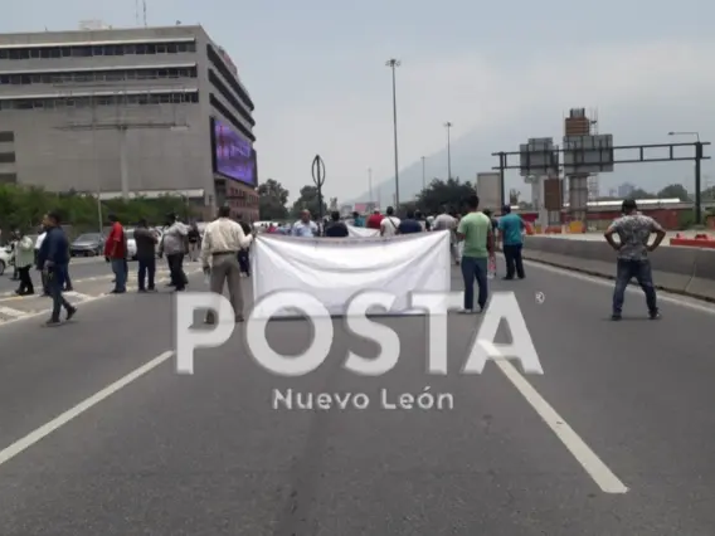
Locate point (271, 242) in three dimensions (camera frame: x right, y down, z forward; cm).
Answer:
(-130, -39, 1400)

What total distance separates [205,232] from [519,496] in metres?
8.99

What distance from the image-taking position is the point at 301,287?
45.5 ft

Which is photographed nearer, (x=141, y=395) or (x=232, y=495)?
(x=232, y=495)

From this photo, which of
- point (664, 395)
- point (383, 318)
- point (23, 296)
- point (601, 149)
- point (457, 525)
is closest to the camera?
point (457, 525)

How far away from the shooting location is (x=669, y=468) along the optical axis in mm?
5929

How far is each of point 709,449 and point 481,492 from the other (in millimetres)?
1916

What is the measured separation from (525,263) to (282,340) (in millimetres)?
19924

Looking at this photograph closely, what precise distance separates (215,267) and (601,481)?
865 centimetres

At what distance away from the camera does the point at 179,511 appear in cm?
521

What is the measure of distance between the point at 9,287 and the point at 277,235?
14.7 metres

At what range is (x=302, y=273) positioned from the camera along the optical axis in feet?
45.5

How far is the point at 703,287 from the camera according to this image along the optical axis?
16.4m

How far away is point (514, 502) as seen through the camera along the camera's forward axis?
5274 mm

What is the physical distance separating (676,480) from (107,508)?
3399 millimetres

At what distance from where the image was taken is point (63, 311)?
17.5m

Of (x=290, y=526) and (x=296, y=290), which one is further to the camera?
(x=296, y=290)

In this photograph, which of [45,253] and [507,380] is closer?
[507,380]

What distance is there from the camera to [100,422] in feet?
24.8

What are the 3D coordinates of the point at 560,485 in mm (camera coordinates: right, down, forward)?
(1224, 1308, 5597)

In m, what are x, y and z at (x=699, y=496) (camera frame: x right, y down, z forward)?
(1.97, 1.32, 5.37)

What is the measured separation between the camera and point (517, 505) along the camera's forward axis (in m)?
5.23

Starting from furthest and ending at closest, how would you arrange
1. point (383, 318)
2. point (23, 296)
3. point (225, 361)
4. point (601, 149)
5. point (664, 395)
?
point (601, 149) > point (23, 296) > point (383, 318) > point (225, 361) > point (664, 395)
